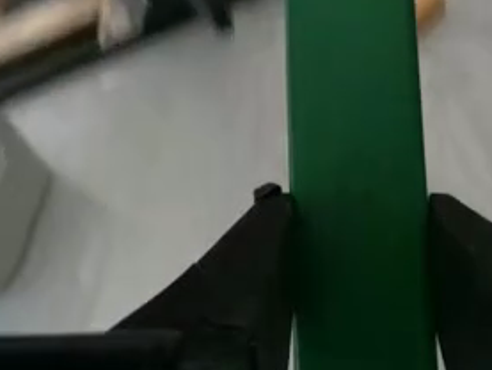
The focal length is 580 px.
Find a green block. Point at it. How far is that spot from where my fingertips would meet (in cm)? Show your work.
Where the fingertips would meet: at (362, 216), depth ≈ 11.0 cm
Green block: at (357, 157), depth ≈ 10.1 cm
Ahead = object depth - fingertip depth = 10.1 - 11.0 = -0.9 cm
Right of the fingertips ≈ -0.2 cm
Down from the fingertips ≈ -1.2 cm
Total distance = √(ahead² + right² + down²) = √((-0.9)² + (-0.2)² + (-1.2)²) = 1.5 cm
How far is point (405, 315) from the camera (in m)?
0.093
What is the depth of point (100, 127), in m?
0.495
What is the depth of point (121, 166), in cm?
45.1
